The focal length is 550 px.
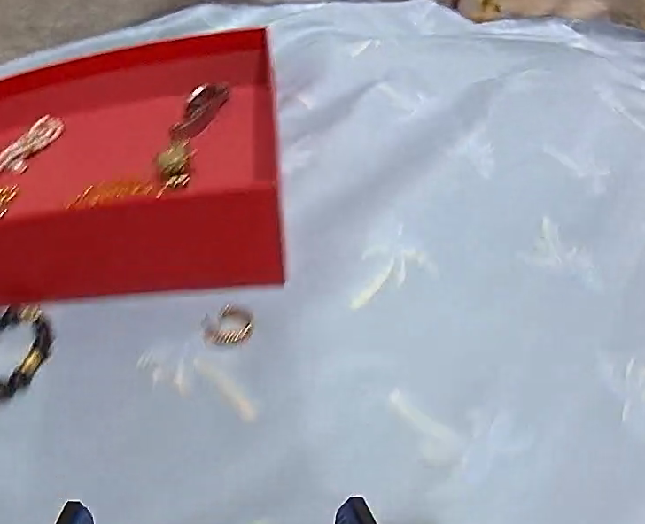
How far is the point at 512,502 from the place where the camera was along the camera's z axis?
0.149m

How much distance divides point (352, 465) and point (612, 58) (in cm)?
47.6

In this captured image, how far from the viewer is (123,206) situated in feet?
0.644

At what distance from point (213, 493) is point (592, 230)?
0.229 meters

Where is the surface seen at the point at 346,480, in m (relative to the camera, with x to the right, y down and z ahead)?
(0.009, 0.065, 0.156)

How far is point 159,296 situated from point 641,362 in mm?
205

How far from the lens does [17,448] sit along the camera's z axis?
16.2 cm

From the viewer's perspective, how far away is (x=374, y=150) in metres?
0.311

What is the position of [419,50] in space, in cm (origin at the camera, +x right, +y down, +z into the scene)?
(8.1, -16.9, 40.8)

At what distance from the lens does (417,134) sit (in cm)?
32.3

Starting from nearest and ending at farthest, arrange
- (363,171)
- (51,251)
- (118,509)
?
1. (118,509)
2. (51,251)
3. (363,171)

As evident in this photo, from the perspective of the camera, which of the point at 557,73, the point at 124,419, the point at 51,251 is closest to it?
the point at 124,419

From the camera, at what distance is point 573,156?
0.319 m

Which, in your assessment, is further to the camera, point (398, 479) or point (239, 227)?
point (239, 227)

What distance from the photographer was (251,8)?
0.493 m

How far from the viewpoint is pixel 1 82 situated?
0.374 meters

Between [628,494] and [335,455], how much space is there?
102 mm

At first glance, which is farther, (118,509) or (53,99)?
(53,99)

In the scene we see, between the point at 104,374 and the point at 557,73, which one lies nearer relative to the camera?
the point at 104,374

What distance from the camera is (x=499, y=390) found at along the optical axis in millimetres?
184

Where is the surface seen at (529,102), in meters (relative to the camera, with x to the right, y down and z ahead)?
(0.141, -0.111, 0.342)

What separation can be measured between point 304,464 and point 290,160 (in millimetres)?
195

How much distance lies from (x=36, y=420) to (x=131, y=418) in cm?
3.7
